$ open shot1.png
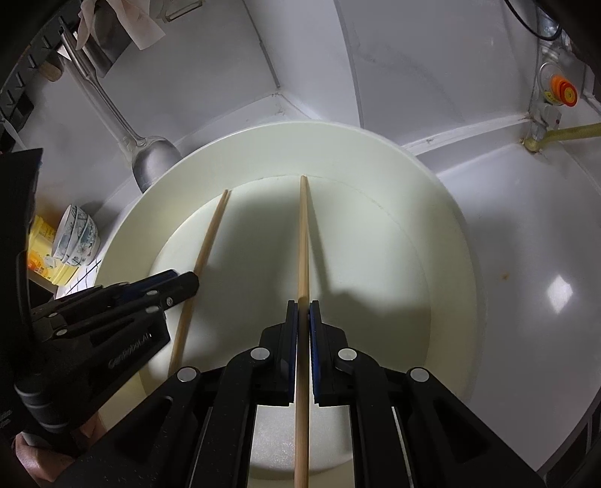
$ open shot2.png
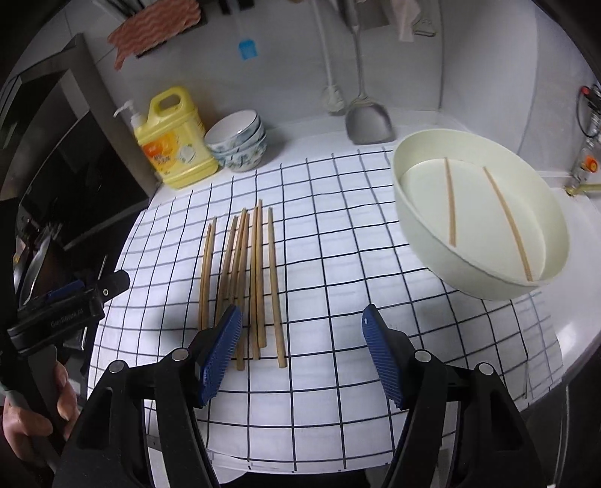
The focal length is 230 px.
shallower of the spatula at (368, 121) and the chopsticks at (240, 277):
the chopsticks
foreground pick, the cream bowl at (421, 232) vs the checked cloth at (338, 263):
the cream bowl
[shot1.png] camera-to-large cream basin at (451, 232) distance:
10 cm
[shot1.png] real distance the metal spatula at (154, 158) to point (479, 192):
41 cm
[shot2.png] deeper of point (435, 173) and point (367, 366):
point (435, 173)
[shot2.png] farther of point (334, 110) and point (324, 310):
point (334, 110)
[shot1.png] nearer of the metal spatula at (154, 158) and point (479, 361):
point (479, 361)
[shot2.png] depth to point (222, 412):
20 cm
